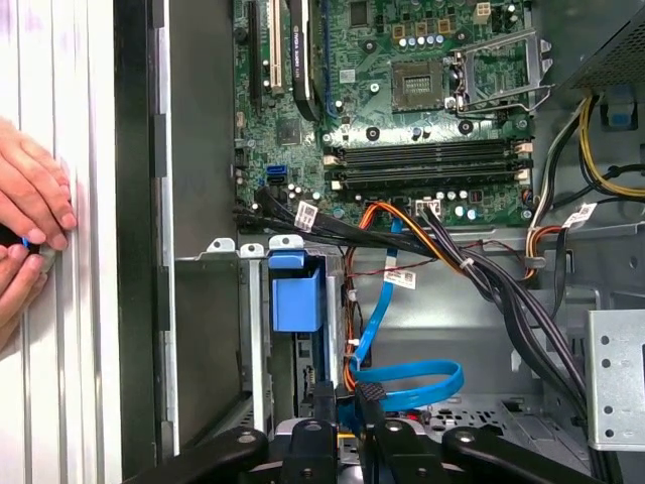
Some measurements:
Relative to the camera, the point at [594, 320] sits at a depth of 17.3 cm.
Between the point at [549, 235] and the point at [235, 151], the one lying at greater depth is the point at [235, 151].
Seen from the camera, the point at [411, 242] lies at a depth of 28.0 cm.
